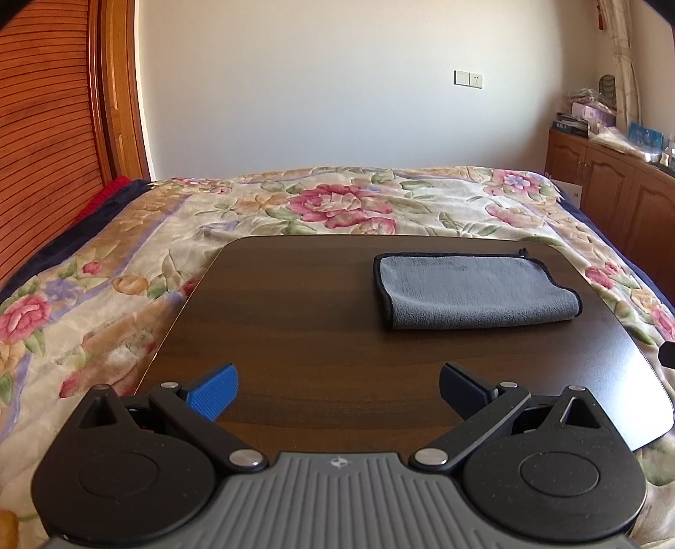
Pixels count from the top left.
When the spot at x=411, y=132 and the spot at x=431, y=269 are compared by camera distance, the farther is the spot at x=411, y=132.
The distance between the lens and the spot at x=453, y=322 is 0.348 m.
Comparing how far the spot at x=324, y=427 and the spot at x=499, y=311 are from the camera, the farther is the spot at x=499, y=311.
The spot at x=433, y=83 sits 1.346 m from the camera.
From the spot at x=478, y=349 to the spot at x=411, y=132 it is 1.526 m.
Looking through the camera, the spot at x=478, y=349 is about 0.328 m away.
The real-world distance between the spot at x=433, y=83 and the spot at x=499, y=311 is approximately 1.536 m.
